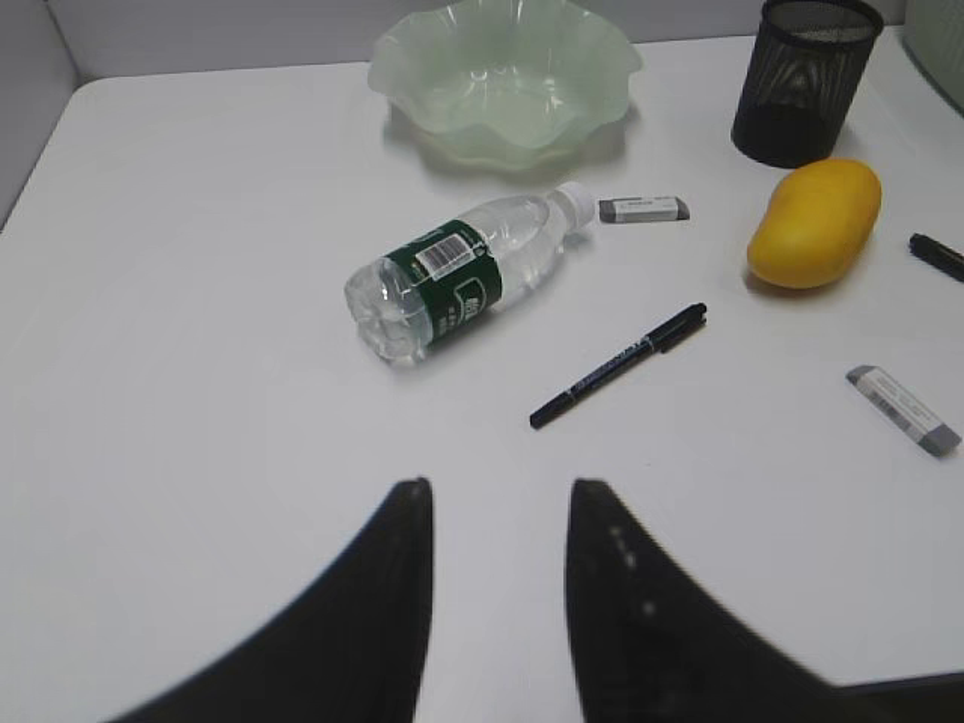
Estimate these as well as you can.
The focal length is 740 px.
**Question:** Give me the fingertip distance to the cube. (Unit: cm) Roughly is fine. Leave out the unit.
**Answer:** not in view

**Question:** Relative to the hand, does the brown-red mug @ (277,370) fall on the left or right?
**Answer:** brown-red mug not found

**Question:** gripper axis vs the bottle @ (454,291): inside 4 centimetres? (Y/N)
**Answer:** N

